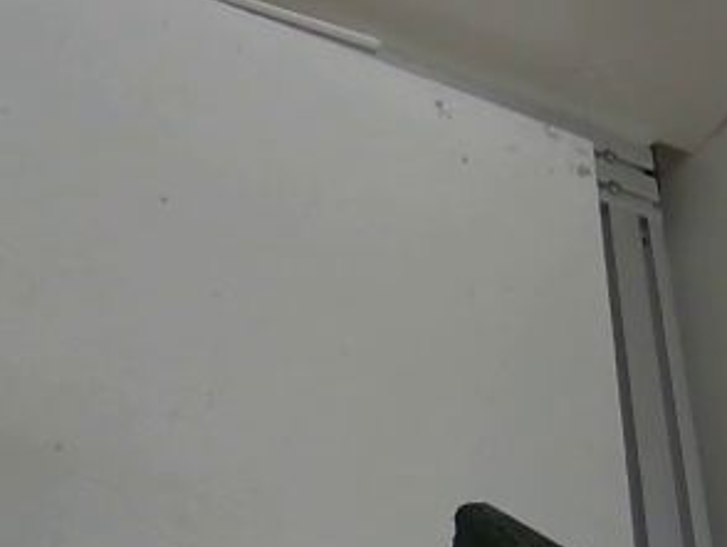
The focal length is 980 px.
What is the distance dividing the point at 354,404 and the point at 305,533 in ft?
0.25

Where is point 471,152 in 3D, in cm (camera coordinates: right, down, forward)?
(6.3, -7.2, 62.5)

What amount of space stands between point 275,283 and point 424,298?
0.09 m

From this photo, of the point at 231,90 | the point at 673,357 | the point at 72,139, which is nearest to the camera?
the point at 72,139

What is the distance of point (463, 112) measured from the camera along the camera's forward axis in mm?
647

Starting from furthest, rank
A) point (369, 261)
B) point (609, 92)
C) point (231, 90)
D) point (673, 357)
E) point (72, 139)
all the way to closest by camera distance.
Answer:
1. point (609, 92)
2. point (673, 357)
3. point (231, 90)
4. point (369, 261)
5. point (72, 139)

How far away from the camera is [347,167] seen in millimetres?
570

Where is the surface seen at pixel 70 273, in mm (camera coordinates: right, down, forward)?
(-136, -1, 444)

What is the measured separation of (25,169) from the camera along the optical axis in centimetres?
47.0

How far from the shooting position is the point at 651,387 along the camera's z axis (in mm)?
579

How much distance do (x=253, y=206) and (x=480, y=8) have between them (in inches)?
8.93

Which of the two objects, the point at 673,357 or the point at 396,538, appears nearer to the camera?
the point at 396,538

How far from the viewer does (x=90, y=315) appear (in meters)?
0.43

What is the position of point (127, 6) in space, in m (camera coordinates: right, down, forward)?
(-0.137, -0.154, 0.573)

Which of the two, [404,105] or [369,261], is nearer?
[369,261]

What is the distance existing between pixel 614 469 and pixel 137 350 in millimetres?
253

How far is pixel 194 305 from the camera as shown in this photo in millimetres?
463

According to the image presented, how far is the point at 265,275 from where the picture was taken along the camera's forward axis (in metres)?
0.49

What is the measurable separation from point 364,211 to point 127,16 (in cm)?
17.8

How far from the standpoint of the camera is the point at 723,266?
651 millimetres

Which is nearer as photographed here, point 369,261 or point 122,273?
point 122,273

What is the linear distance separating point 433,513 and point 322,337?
3.97 inches

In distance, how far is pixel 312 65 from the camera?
2.005 feet
